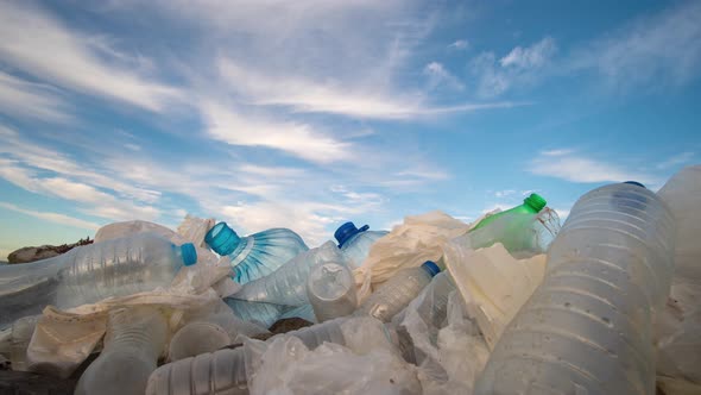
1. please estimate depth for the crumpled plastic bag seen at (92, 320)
73.7 centimetres
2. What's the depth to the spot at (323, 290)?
84.2 centimetres
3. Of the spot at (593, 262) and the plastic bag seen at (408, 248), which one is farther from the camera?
the plastic bag seen at (408, 248)
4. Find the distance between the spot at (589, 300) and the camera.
50.4 centimetres
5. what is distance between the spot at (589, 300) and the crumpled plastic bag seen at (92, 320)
61.9 centimetres
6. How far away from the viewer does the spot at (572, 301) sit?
50.4 centimetres
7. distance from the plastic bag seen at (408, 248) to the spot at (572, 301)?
40.0 centimetres
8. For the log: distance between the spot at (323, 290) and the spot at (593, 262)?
42.2 centimetres
